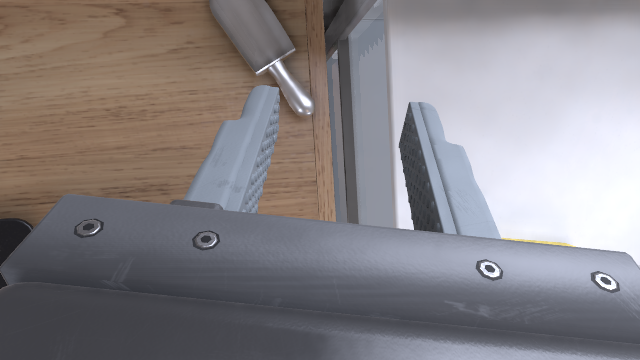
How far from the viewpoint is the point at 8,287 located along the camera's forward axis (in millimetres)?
61

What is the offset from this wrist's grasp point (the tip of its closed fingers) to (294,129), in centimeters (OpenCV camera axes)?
(-3.4, -2.7, 25.6)

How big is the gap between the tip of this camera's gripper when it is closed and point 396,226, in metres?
0.218

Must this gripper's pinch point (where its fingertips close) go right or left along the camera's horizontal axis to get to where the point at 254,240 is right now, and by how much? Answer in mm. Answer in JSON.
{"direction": "left", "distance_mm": 20}

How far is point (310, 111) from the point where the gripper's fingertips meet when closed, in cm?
23.4

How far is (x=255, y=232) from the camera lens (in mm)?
75

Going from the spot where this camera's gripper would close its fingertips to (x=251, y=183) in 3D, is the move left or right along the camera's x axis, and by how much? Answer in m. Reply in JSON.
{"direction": "left", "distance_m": 0.027}

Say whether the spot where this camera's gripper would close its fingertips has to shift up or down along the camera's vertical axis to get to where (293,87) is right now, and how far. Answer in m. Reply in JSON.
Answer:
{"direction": "up", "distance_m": 0.063}

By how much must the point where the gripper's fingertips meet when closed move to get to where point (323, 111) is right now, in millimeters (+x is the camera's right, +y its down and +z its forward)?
(-5, -45, 258)

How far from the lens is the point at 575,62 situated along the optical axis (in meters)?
0.366

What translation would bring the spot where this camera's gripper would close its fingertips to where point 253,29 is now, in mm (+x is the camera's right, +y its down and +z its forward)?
(-73, -122, 238)

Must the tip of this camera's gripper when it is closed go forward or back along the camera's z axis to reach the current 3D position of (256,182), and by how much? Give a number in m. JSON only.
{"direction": "back", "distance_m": 0.040}

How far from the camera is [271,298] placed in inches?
2.52

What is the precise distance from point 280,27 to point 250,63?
0.148 feet

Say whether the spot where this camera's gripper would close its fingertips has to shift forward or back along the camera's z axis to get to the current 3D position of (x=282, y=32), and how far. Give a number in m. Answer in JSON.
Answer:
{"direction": "forward", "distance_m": 0.232}

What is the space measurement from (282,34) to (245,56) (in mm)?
42

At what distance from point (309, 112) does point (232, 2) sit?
0.130 m

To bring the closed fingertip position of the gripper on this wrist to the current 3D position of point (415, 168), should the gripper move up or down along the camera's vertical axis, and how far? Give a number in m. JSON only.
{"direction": "down", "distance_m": 0.021}

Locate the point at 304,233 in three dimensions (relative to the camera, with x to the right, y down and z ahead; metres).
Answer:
(-0.003, 0.010, 0.076)

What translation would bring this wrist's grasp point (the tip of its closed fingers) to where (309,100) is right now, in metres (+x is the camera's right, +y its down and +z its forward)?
(-0.018, -0.051, 0.229)
